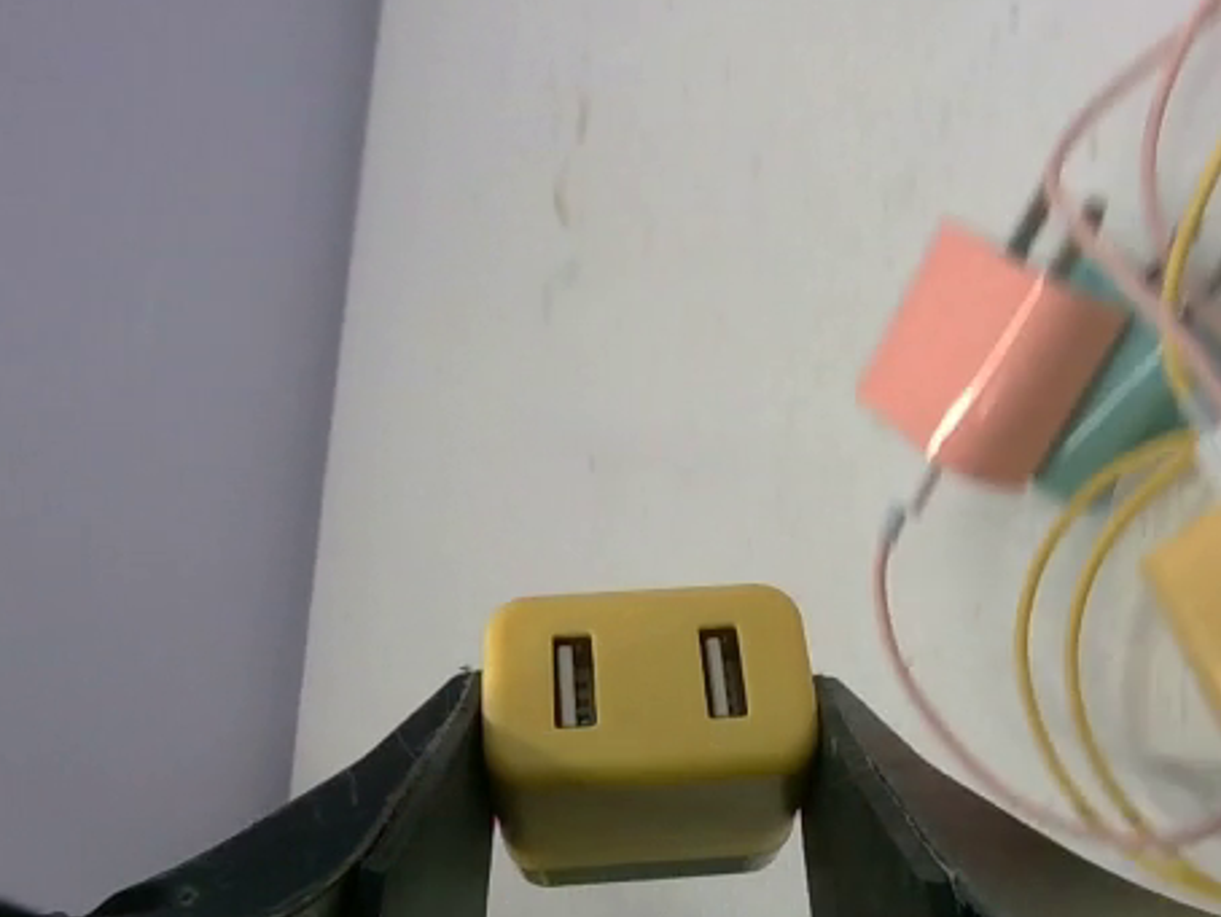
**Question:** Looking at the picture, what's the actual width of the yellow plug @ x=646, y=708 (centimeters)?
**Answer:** 3.9 centimeters

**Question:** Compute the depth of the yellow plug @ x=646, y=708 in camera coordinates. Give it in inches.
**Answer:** 4.9 inches

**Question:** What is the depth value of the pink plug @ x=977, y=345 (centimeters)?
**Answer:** 21.0 centimeters

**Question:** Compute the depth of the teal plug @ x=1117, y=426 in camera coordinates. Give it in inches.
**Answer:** 8.6 inches

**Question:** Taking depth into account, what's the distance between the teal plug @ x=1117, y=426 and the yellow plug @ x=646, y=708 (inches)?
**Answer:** 5.6 inches

